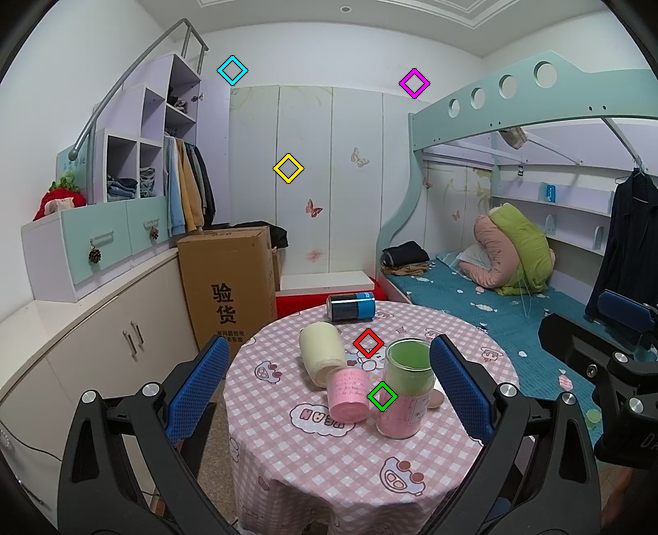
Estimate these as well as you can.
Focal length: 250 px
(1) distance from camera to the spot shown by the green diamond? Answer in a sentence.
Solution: It's about 0.28 m away.
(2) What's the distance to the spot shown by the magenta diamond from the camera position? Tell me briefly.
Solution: Roughly 1.64 m from the viewpoint.
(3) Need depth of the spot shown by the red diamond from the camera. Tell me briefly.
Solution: 0.52 m from the camera.
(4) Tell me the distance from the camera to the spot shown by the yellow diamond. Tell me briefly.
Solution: Roughly 1.71 m.
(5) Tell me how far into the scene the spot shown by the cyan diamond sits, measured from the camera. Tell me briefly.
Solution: Around 1.42 m.
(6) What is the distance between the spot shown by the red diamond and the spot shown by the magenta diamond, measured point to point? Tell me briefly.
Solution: Looks like 2.13 m.
